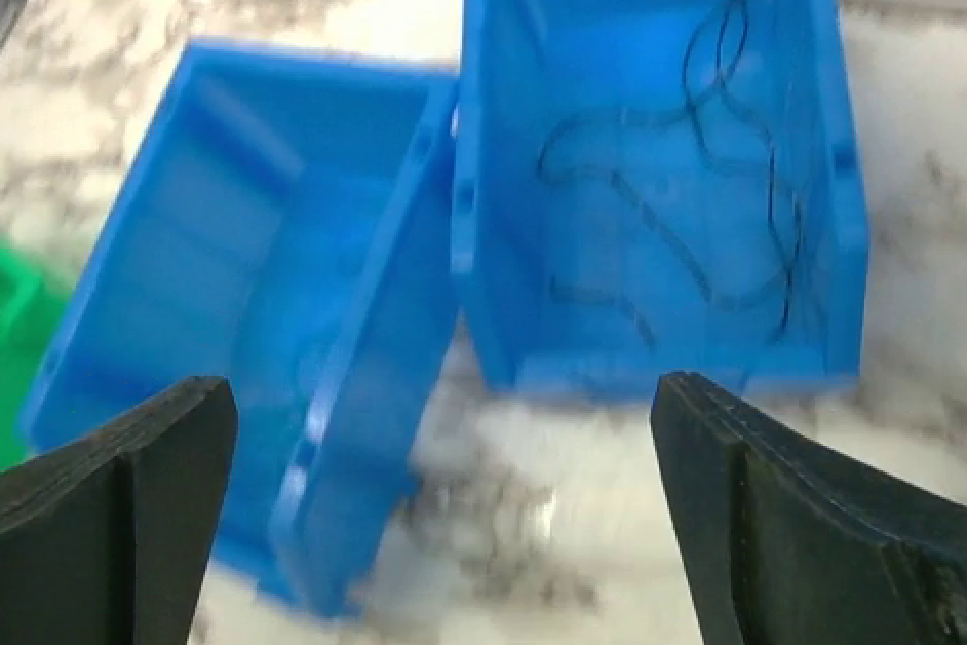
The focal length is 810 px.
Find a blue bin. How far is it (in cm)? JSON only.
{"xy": [660, 210], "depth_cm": 41.4}
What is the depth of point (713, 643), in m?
0.116
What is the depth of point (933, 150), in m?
0.386
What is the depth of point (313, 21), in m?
0.532
